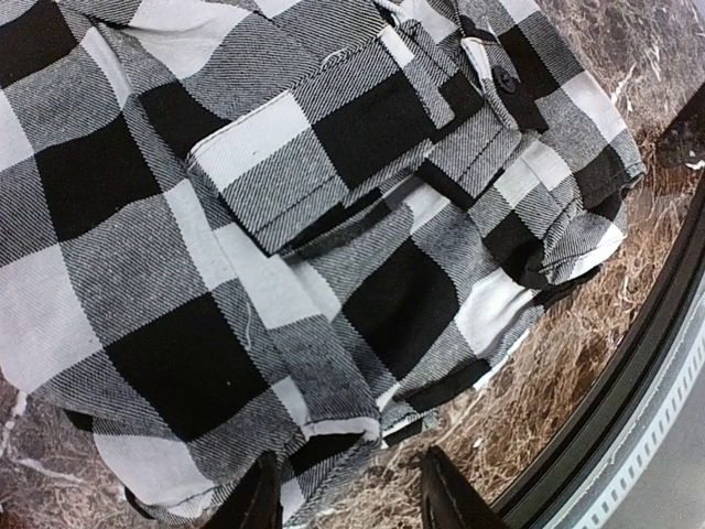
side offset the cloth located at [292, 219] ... left 1.8 centimetres
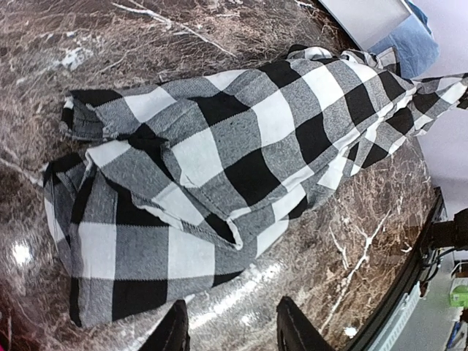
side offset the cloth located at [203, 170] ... left 2.2 centimetres
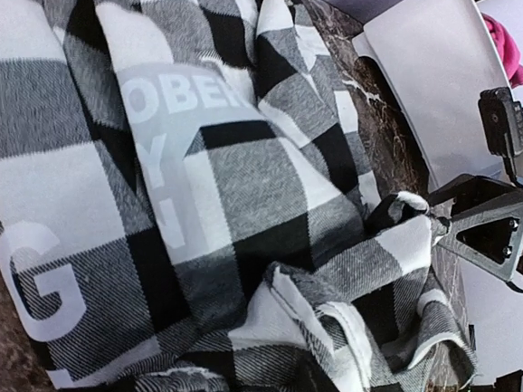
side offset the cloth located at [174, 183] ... left 2.5 centimetres
